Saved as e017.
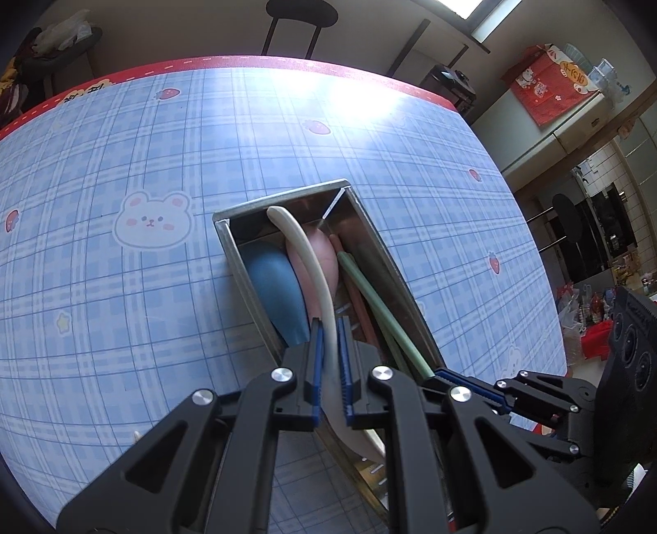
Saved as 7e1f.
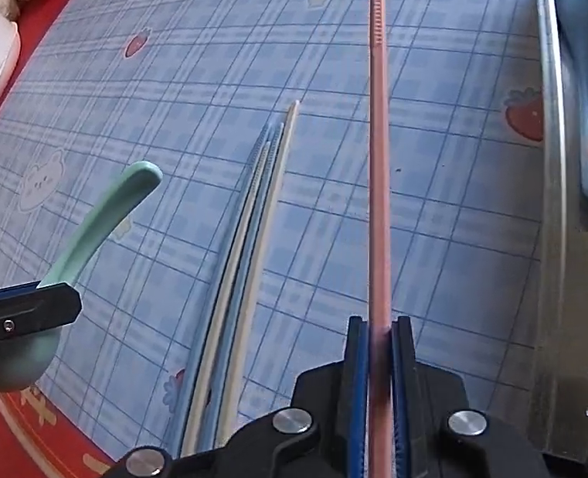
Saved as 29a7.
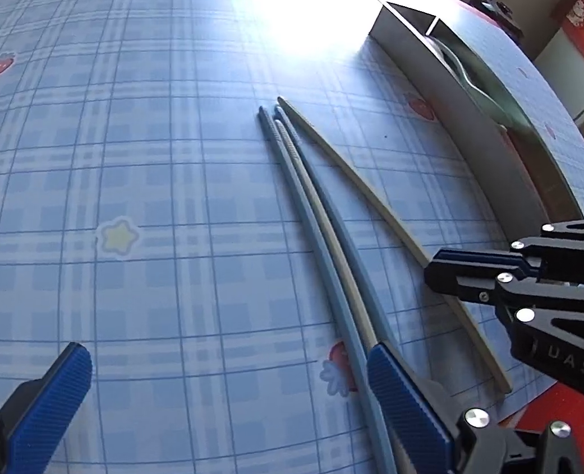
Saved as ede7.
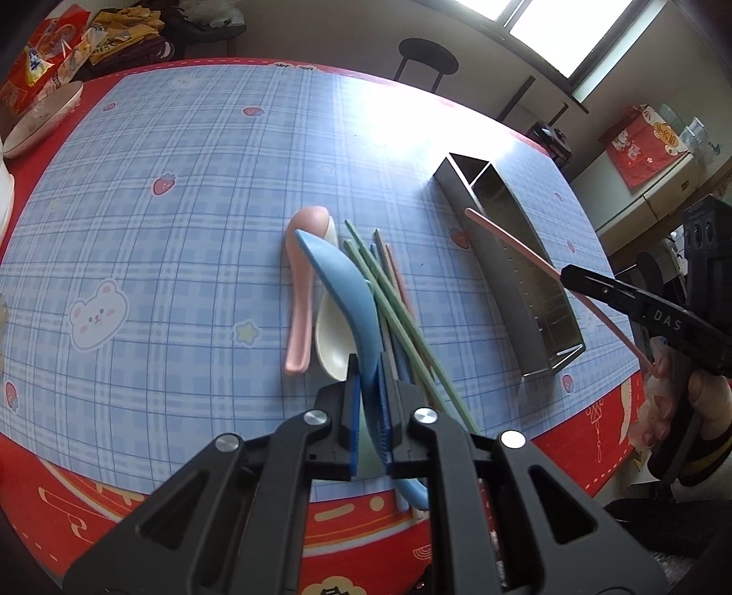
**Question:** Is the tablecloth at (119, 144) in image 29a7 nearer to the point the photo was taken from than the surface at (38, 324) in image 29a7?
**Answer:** No.

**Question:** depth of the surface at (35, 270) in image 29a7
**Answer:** 11.8 centimetres.

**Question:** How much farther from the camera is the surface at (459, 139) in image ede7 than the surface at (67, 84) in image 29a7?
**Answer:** 25.8 centimetres.

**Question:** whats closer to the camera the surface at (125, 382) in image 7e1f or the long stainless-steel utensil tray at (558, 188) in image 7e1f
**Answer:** The long stainless-steel utensil tray at (558, 188) in image 7e1f.

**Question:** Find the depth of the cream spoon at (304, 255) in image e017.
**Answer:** 12.1 centimetres.

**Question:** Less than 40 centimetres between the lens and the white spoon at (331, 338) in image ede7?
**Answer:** Yes.

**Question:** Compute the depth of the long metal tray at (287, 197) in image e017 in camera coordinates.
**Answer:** 15.2 centimetres.

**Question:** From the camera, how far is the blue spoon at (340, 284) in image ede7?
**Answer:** 10.0 centimetres.

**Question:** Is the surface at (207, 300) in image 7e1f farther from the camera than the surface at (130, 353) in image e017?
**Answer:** Yes.

